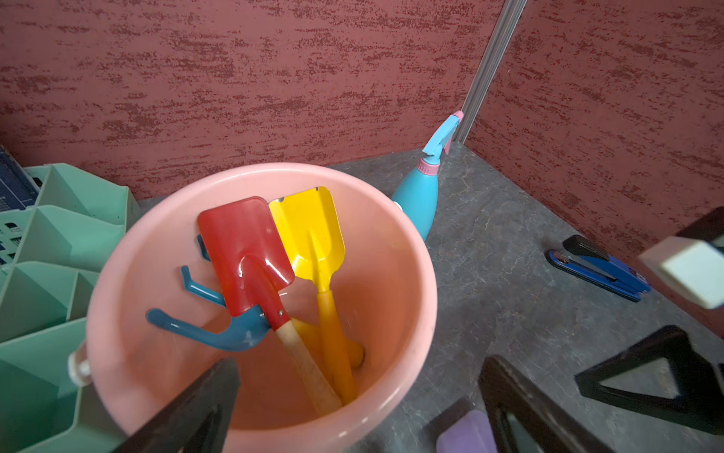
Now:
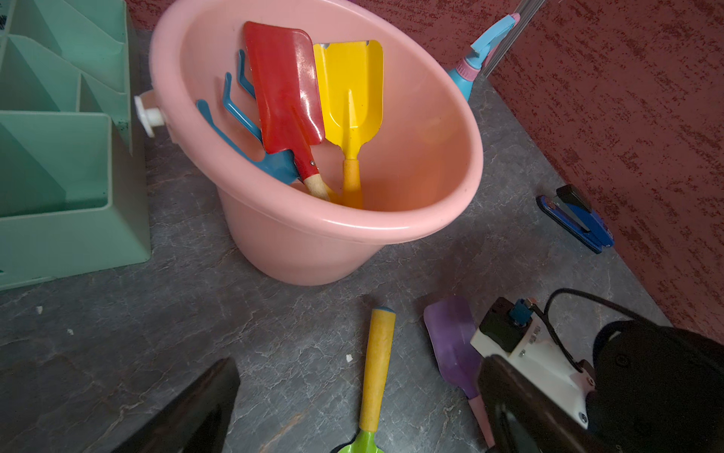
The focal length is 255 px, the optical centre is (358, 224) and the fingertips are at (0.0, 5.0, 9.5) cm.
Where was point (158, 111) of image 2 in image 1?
[88, 362]
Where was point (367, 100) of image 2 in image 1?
[329, 234]
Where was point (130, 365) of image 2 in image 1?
out of view
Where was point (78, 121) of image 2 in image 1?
[67, 331]
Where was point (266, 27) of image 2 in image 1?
[220, 208]
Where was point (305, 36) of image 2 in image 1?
[258, 201]
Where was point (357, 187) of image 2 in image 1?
[333, 318]
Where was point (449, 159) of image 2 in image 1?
[408, 276]
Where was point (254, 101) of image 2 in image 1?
[215, 274]
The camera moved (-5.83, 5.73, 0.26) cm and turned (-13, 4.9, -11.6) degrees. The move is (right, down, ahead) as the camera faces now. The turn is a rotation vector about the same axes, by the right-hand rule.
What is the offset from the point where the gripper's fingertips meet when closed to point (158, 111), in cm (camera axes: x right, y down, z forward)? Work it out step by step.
Same point in image 1: (88, 362)
Lens distortion: small, but non-square pixels can throw off triangulation
Depth by eye ~ 12.0 cm
Right of the camera ~ -9.5 cm
Down from the camera ~ -5.0 cm
From the fingertips = (right, down, depth) - fingertips = (-9.5, -5.0, 12.0) - (0.0, 5.0, 9.5) = (-9.5, -10.0, 2.5) cm
Between the fingers? no
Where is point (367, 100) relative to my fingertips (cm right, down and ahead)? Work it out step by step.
Same point in image 1: (329, 234)
Lens distortion: small, but non-square pixels can throw off triangulation
Depth by eye ~ 25.3 cm
Right of the camera ~ 0.9 cm
Down from the camera ~ -11.5 cm
From the fingertips = (right, down, depth) - fingertips = (0.9, -11.5, 25.3) - (0.0, 5.0, 9.5) = (0.9, -16.5, 15.8) cm
Between the fingers? no
